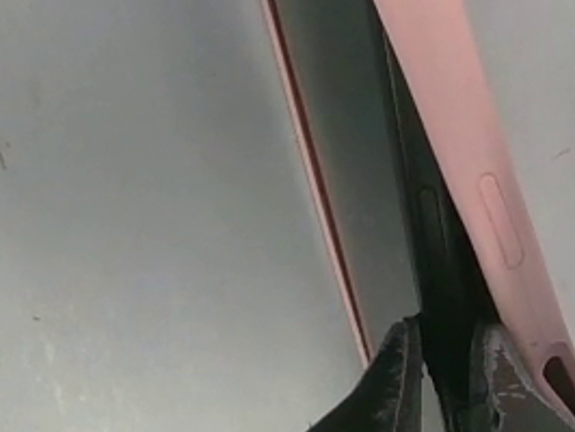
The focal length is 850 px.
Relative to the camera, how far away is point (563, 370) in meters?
0.149

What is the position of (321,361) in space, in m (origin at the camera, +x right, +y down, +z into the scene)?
(0.009, 0.037, 0.218)

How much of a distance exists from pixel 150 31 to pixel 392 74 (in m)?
0.067

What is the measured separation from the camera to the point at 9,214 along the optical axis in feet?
0.603

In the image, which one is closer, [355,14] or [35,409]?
[355,14]

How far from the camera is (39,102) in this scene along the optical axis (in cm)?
18.0

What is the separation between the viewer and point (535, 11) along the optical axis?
0.695 ft

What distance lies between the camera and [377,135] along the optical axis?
0.147 meters

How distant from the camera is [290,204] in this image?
0.668ft

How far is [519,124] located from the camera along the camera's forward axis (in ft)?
0.720

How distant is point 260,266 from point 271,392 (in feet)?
0.111

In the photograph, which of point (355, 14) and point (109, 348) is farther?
point (109, 348)

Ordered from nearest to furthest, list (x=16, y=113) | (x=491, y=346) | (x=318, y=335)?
1. (x=491, y=346)
2. (x=16, y=113)
3. (x=318, y=335)

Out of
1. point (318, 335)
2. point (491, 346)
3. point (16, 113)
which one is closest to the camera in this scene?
point (491, 346)

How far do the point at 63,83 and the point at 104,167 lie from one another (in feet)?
0.062

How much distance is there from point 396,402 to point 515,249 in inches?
1.80

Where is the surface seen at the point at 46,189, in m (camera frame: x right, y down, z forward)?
(-0.048, -0.005, 0.185)

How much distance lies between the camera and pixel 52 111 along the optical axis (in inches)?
7.13

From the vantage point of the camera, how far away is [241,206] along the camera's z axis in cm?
20.0

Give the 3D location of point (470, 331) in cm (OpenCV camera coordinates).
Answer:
(3.2, 2.1, 14.6)

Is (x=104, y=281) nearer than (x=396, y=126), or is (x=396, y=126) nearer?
(x=396, y=126)

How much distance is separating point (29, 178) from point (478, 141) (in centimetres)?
9.6

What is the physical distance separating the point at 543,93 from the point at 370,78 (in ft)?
0.311
